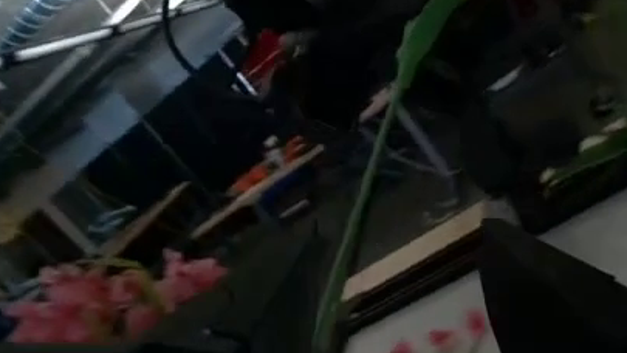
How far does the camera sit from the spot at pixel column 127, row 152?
491 centimetres
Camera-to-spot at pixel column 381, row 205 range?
357 centimetres
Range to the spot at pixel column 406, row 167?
367 centimetres
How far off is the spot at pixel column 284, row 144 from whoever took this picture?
330 centimetres
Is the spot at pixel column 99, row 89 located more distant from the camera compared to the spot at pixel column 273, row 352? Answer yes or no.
yes
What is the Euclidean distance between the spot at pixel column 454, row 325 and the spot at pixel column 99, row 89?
494 centimetres
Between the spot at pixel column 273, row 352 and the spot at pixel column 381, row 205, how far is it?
354 centimetres
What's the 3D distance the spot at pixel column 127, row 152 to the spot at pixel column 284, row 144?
224 centimetres
